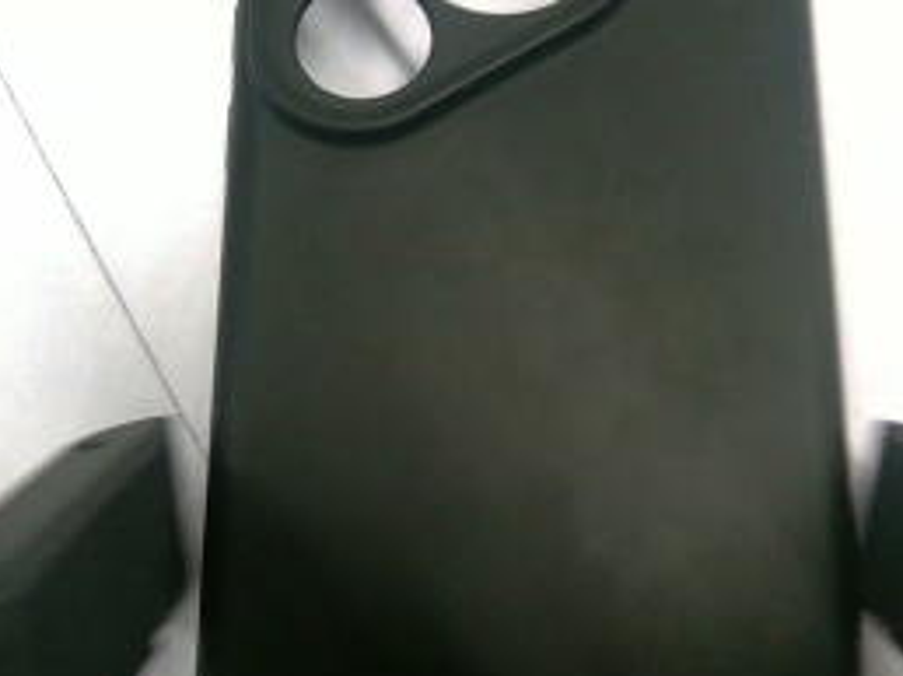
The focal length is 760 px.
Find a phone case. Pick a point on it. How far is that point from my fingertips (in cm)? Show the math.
Where the fingertips would meet: at (506, 463), depth ≈ 11.2 cm
Phone case: at (526, 597), depth ≈ 8.0 cm
Forward = object depth - fingertip depth = 8.0 - 11.2 = -3.2 cm
Right of the fingertips ≈ 0.0 cm
Down from the fingertips ≈ 1.2 cm
Straight-line distance = √(forward² + right² + down²) = √((-3.2)² + 0.0² + 1.2²) = 3.4 cm
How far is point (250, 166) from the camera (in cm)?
8.7
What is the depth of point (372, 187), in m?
0.09
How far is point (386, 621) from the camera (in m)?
0.08
